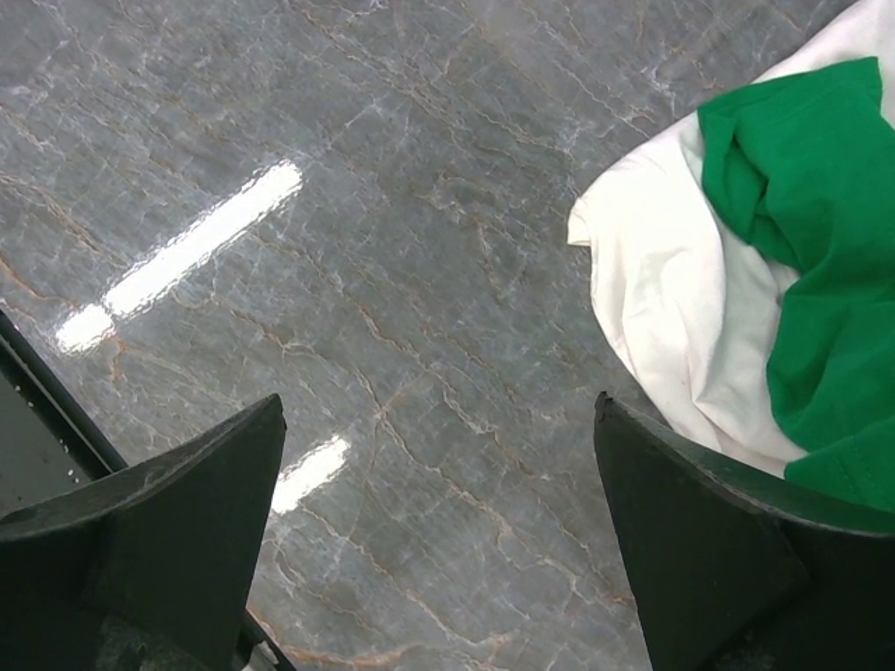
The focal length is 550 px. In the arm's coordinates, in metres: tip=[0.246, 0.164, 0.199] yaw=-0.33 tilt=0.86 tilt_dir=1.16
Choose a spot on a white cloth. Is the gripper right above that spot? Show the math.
White cloth: pixel (685, 297)
Spot straight below the gripper: (410, 368)
Gap right in the picture ~ 0.160 m
Gap up in the picture ~ 0.042 m
Picture right, in the arm's axes = (cos(yaw), sin(yaw)) = (cos(-0.33), sin(-0.33)) = (0.946, -0.324)
Picture up, in the arm's axes = (-sin(yaw), cos(yaw)) = (0.324, 0.946)
Move = gap right * picture right + gap up * picture up = 0.160 * (0.946, -0.324) + 0.042 * (0.324, 0.946) = (0.165, -0.012) m
New position = tip + move = (0.246, 0.164) + (0.165, -0.012) = (0.411, 0.152) m
Distance to move = sqrt(0.165**2 + (-0.012)**2) = 0.165 m
Lined up (within 0.02 m)? 0.165 >= 0.02, so no
